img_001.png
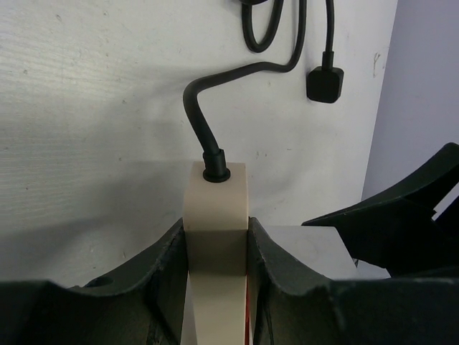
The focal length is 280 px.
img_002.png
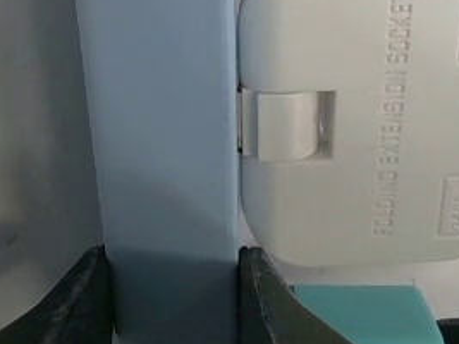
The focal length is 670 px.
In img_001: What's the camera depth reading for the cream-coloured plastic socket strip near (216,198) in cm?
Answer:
12.0 centimetres
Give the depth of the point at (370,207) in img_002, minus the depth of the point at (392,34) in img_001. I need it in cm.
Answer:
-49.6 centimetres
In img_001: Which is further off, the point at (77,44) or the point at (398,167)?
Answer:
the point at (398,167)
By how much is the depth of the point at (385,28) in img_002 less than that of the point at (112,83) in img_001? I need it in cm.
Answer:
2.0 centimetres
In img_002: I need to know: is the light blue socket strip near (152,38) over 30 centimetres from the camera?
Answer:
no
